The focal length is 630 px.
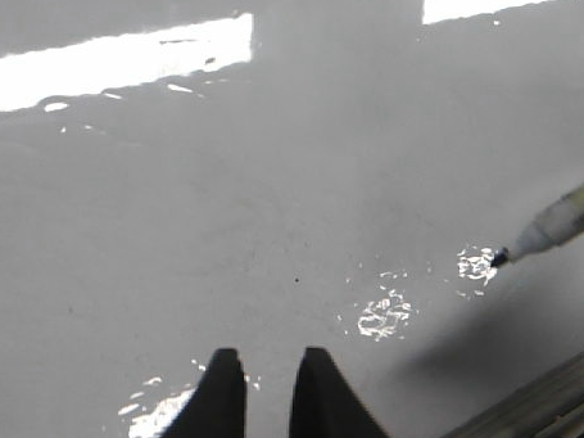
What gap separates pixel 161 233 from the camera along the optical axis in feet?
0.862

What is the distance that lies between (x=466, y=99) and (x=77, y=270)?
0.754 feet

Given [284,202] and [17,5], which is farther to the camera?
[284,202]

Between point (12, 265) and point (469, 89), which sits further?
point (469, 89)

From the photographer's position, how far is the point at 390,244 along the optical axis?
0.313 meters

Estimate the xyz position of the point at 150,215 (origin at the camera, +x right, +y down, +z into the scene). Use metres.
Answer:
(-0.059, -0.002, 0.262)

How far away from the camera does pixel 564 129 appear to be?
38.9 cm

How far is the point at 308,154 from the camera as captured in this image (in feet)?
0.996

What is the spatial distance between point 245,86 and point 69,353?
14.1 centimetres

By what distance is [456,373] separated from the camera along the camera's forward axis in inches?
12.32

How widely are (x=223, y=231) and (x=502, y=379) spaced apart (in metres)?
0.164

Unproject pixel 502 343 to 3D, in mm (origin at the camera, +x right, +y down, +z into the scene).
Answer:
(108, 64, 332)

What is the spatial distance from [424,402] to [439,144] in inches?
5.25

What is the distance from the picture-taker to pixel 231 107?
290 millimetres

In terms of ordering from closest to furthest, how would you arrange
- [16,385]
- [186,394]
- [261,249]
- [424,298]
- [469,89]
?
1. [16,385]
2. [186,394]
3. [261,249]
4. [424,298]
5. [469,89]

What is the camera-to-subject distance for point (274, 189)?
0.291 meters

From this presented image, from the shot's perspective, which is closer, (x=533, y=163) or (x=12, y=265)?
(x=12, y=265)

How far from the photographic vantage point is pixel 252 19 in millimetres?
304

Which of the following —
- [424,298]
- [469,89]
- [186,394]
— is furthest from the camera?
[469,89]

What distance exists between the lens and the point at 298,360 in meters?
0.105

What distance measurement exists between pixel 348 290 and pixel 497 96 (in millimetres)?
156

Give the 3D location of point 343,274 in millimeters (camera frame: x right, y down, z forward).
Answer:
(24, 26, 297)

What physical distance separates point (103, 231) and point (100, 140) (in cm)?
3.8
